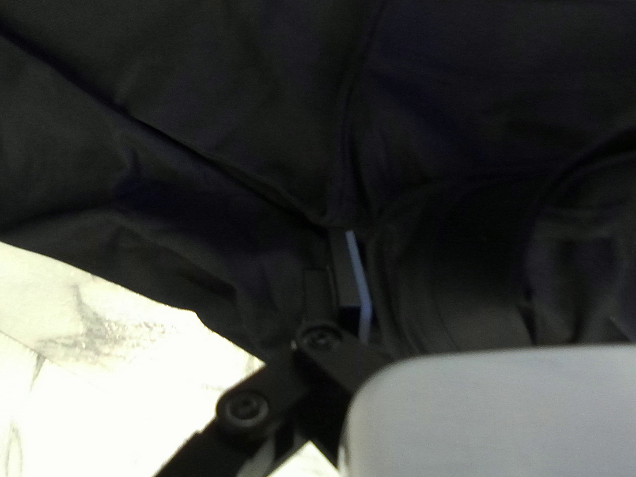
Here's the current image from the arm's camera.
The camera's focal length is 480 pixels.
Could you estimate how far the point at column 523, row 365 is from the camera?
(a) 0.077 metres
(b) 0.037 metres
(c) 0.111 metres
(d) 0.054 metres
a
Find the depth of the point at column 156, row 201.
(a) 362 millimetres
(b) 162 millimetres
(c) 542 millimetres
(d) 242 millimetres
d
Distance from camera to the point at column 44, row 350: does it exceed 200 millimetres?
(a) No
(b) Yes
b
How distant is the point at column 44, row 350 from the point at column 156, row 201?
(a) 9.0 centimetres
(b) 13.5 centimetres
b
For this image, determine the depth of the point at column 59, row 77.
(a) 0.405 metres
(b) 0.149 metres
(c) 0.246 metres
c
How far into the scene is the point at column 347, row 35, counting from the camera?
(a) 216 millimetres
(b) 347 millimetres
a
